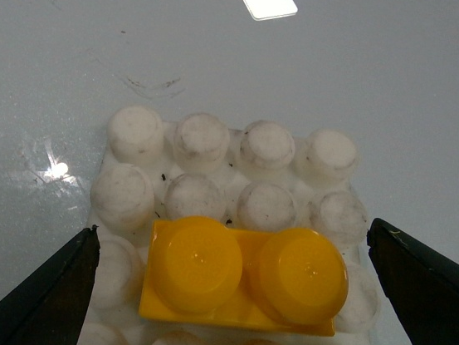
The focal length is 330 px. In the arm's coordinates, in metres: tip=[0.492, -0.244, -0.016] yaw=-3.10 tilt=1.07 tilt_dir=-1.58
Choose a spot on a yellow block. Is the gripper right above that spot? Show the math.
Yellow block: at (241, 273)
Going straight down, the gripper lands at: (223, 223)
Gap right in the picture: about 0.004 m
Gap up in the picture: about -0.015 m
Picture right, in the arm's axes = (cos(yaw), sin(yaw)) = (cos(-3.10), sin(-3.10)) = (-0.999, -0.042)
Picture up, in the arm's axes = (-sin(yaw), cos(yaw)) = (0.042, -0.999)
Move = gap right * picture right + gap up * picture up = 0.004 * (-0.999, -0.042) + (-0.015) * (0.042, -0.999) = (-0.005, 0.015) m
New position = tip + move = (0.492, -0.244) + (-0.005, 0.015) = (0.487, -0.229) m
Distance to move = sqrt((-0.005)^2 + 0.015^2) = 0.016 m
Lined up (within 0.02 m)? 0.016 < 0.02, so yes
